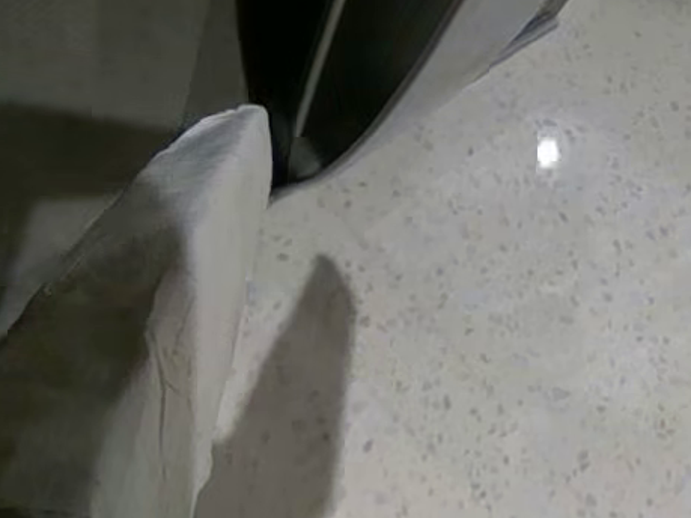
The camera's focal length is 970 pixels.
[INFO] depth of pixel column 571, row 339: 30 centimeters.
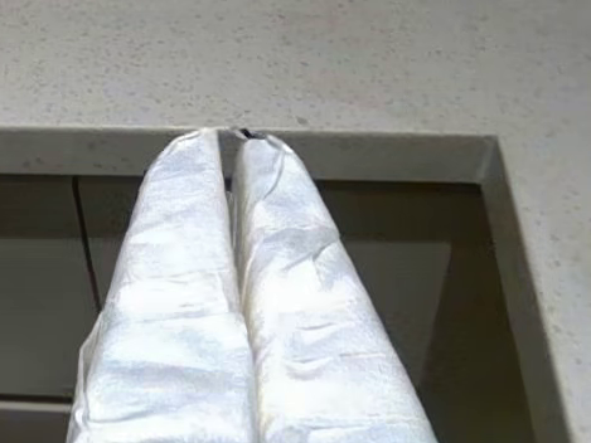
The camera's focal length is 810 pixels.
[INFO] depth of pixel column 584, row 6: 49 centimeters.
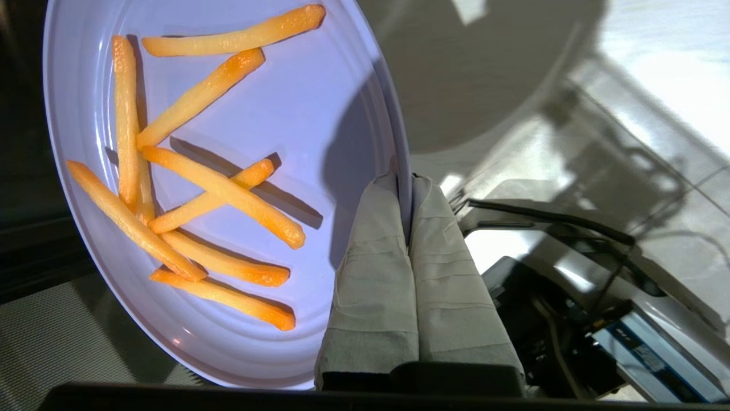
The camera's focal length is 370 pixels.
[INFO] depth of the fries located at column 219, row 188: 17 centimeters.
